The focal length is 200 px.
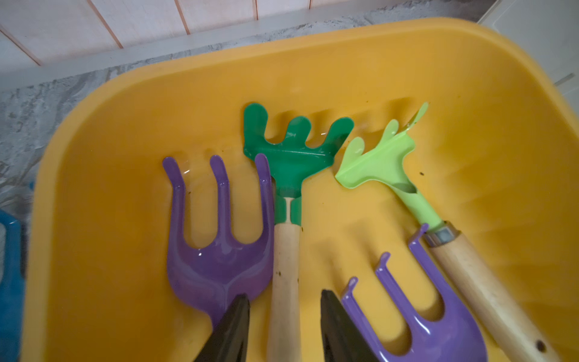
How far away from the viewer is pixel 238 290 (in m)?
0.125

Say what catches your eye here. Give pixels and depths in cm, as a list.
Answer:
- dark green metal hand rake [291,157]: 14.6 cm
- purple plastic three-tined fork [219,260]: 13.0 cm
- light green rake [375,163]: 14.9 cm

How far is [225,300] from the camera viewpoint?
4.82 inches

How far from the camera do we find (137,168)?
0.113m

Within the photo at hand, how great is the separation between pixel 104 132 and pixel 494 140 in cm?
20.4

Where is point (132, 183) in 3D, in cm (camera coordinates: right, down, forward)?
(-8.5, 0.0, 11.3)

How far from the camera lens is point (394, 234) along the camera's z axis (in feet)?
0.471

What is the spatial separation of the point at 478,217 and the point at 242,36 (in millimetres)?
234

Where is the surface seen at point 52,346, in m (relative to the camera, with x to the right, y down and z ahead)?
(-0.080, 0.052, 0.069)

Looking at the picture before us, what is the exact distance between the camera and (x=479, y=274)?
12.1 cm

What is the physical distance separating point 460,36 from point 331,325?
142 millimetres

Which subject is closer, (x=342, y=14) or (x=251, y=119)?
(x=251, y=119)

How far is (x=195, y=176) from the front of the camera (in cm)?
14.3

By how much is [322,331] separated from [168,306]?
0.297 ft

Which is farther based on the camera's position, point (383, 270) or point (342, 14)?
point (342, 14)

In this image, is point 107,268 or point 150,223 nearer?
point 107,268

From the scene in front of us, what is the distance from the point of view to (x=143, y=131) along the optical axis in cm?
10.5

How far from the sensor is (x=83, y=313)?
81 millimetres
